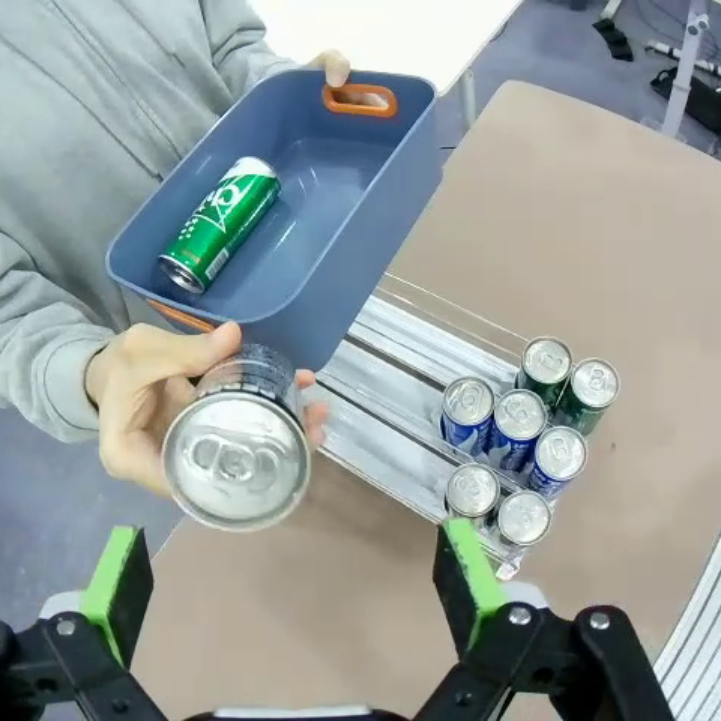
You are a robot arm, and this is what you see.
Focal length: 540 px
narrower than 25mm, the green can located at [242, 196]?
No
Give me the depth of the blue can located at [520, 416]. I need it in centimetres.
48.3
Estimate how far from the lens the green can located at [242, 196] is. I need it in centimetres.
48.1
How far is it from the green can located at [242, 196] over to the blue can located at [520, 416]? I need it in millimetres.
333
